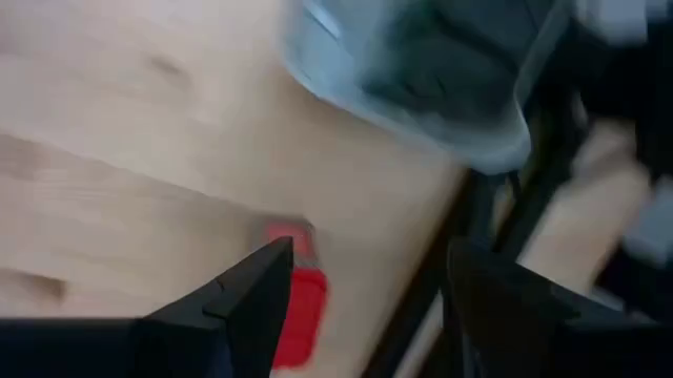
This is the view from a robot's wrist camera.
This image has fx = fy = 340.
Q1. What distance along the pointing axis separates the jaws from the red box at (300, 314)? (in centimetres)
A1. 5.5 centimetres

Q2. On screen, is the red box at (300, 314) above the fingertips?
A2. no

